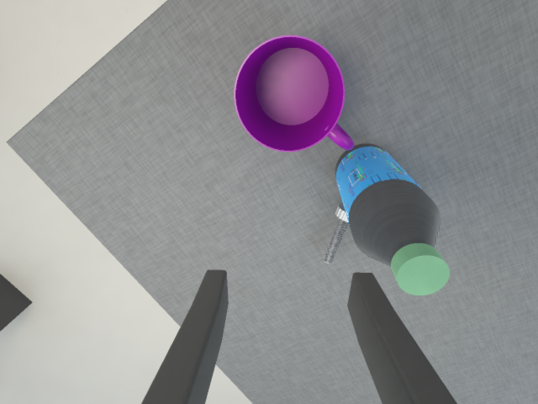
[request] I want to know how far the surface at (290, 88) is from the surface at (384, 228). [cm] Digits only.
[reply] 18.9
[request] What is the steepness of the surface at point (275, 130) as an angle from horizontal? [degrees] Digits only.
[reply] 87
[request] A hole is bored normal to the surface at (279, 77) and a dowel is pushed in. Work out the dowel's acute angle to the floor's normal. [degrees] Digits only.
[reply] 0
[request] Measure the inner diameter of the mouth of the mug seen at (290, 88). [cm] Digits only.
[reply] 8.5
